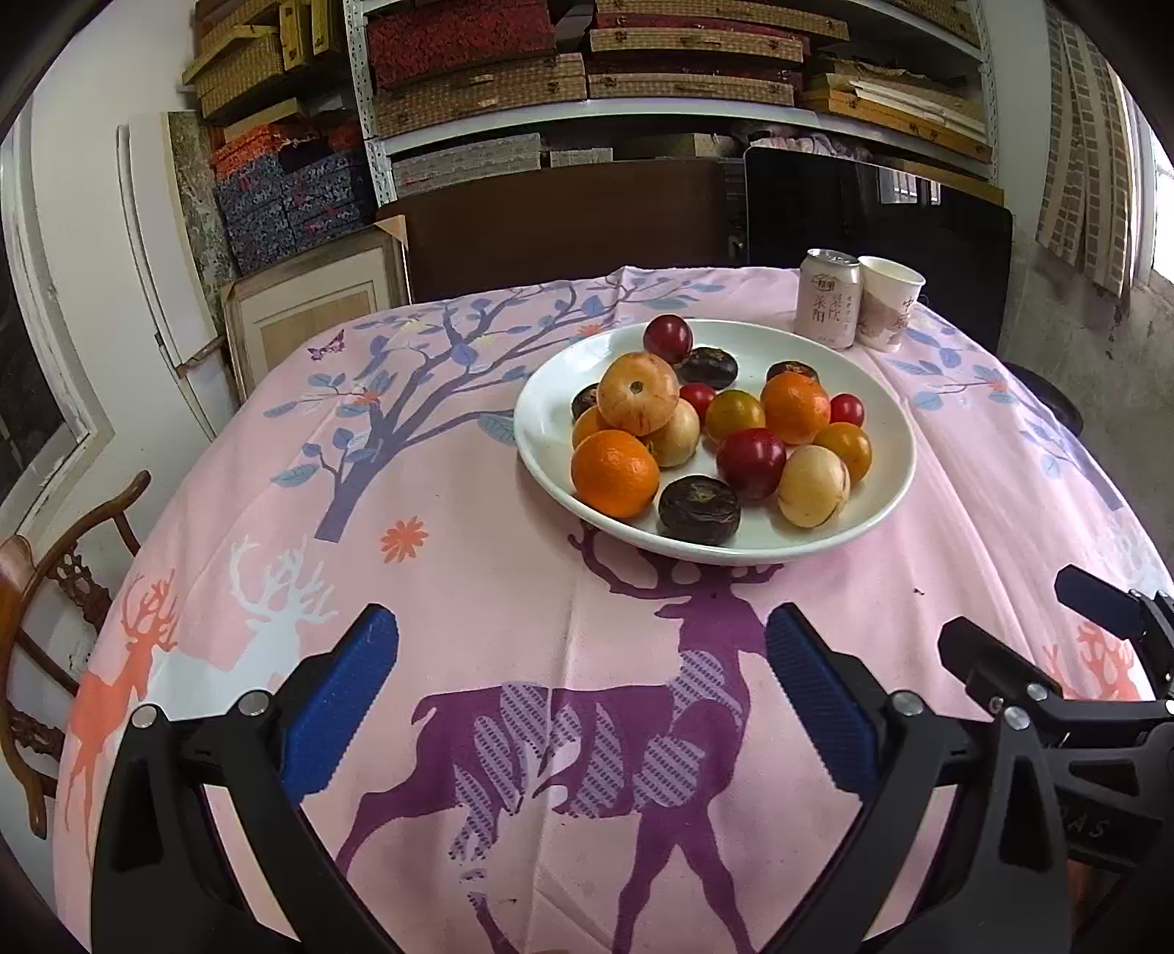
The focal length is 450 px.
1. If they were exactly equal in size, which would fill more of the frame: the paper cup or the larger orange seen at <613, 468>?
the larger orange
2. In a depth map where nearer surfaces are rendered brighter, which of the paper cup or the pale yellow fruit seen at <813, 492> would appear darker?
the paper cup
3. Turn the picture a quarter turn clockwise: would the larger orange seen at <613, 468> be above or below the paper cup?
above
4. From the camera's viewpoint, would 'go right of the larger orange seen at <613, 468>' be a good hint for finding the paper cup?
yes
